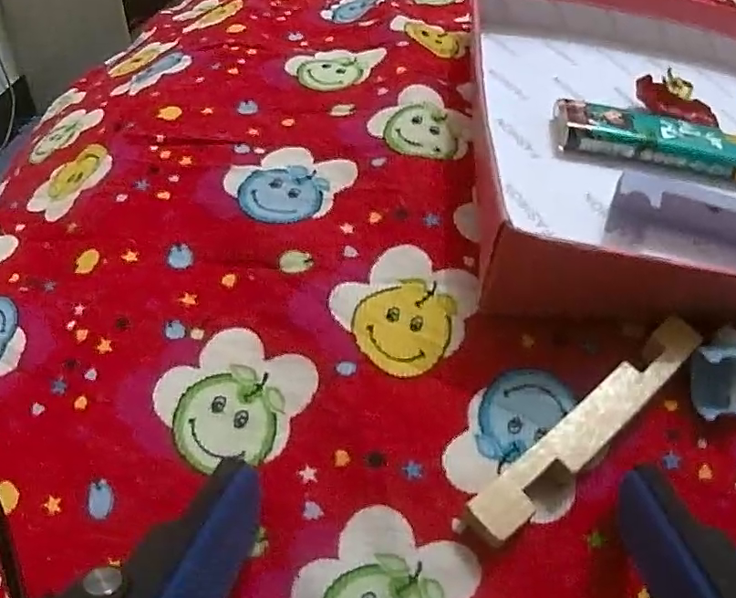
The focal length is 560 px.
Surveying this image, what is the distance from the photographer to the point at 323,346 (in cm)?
14.2

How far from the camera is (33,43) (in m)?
1.09

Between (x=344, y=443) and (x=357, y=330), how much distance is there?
3.0 cm

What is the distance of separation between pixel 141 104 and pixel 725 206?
0.713ft

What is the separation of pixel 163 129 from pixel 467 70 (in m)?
0.12

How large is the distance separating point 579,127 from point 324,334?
0.11m

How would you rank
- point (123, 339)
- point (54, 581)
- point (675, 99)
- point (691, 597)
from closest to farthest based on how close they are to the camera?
point (691, 597) → point (54, 581) → point (123, 339) → point (675, 99)

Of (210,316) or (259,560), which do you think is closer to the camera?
(259,560)

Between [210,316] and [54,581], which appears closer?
[54,581]

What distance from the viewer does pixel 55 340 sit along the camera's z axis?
14.3cm

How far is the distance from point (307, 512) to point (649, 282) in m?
0.10

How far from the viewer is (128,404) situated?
13.2 centimetres

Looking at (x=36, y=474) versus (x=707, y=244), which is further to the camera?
(x=707, y=244)

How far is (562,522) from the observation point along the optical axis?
115 mm

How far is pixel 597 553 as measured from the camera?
0.11 meters

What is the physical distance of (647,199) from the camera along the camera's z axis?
147 millimetres

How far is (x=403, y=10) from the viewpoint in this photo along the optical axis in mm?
251

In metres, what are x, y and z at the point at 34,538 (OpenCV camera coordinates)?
(-0.084, 0.057, 0.111)

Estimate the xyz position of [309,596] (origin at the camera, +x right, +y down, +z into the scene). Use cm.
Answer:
(-1.4, 6.3, 10.8)

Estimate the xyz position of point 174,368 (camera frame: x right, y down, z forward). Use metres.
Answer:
(-0.050, 0.017, 0.138)

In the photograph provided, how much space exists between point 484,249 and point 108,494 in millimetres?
111

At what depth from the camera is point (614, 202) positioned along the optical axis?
0.15 metres

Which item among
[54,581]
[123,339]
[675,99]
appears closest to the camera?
[54,581]
